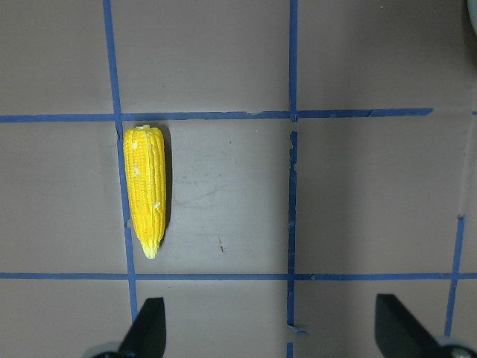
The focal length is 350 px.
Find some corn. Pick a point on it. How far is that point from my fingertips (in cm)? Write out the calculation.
Where the fingertips would meet: at (267, 304), depth ≈ 16.0 cm
Corn: at (144, 162), depth ≈ 43.9 cm
Forward = object depth − fingertip depth = 43.9 − 16.0 = 27.9 cm
Right of the fingertips ≈ -13.4 cm
Down from the fingertips ≈ -8.1 cm
Distance = √(forward² + right² + down²) = √(27.9² + (-13.4)² + (-8.1)²) = 32.0 cm
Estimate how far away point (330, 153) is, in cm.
47.5
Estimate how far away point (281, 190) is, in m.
0.488
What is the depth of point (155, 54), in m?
0.453
